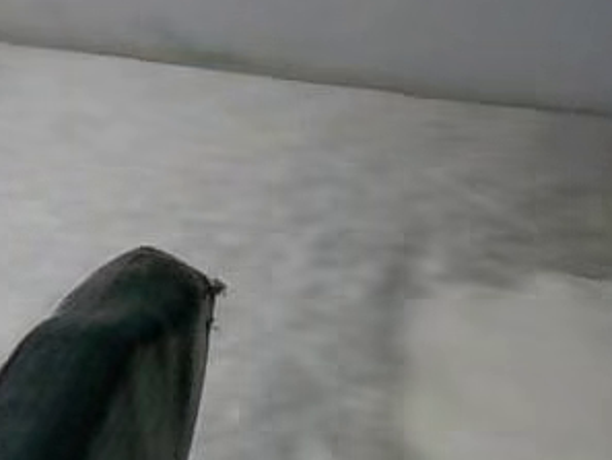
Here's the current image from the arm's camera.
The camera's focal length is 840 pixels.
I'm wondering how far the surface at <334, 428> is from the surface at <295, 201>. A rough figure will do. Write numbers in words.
sixteen inches
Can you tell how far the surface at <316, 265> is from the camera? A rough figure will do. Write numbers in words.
thirty-six inches
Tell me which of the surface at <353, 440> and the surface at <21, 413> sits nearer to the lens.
the surface at <21, 413>
